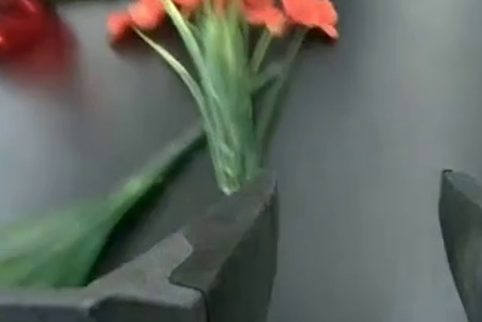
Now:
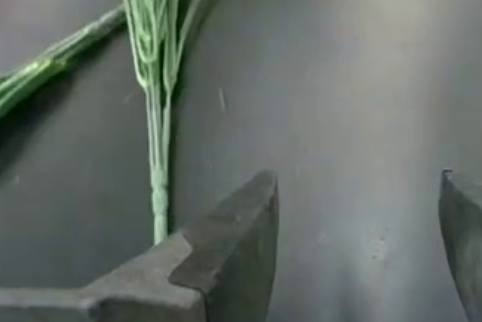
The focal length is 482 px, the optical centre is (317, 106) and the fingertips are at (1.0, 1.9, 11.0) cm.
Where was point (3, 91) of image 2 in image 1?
[111, 209]
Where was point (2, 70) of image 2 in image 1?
[105, 189]
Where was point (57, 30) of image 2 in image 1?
[148, 150]
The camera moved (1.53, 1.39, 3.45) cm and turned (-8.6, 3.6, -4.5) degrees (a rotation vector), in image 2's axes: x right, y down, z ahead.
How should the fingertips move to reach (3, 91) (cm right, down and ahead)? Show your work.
Same point in image 1: (111, 209)
Lens distortion: small
Corrected for the turn = (111, 209) rotated by (8.6, -3.6, 4.5) degrees = (74, 119)
Disparity in x = 74 - 3 = 71 px
Pixels from centre = 74 - 317 = -243 px
Depth = (focal length * move right - pixels from centre * move ahead) / disparity = (482 * 1.53 - (-243) * 3.45) / 71 = (737.46 - (-838.35)) / 71 = 1575.81 / 71 = 22.2 cm
Right of the camera: about -14.6 cm
Down from the camera: about -0.7 cm
Offset = (right, down, depth) - fingertips = (-14.6, -0.7, 22.2) - (1.0, 1.9, 11.0) = (-15.6, -2.6, 11.2) cm
Is that point where the fingertips would close? no
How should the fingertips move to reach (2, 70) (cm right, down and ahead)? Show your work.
Same point in image 1: (105, 189)
Lens distortion: small
Corrected for the turn = (105, 189) rotated by (8.6, -3.6, 4.5) degrees = (67, 99)
Disparity in x = 67 - 2 = 65 px
Pixels from centre = 67 - 317 = -250 px
Depth = (focal length * move right - pixels from centre * move ahead) / disparity = (482 * 1.53 - (-250) * 3.45) / 65 = (737.46 - (-862.5)) / 65 = 1599.96 / 65 = 24.6 cm
Right of the camera: about -16.3 cm
Down from the camera: about -1.9 cm
Offset = (right, down, depth) - fingertips = (-16.3, -1.9, 24.6) - (1.0, 1.9, 11.0) = (-17.3, -3.8, 13.6) cm
Is that point where the fingertips would close? no
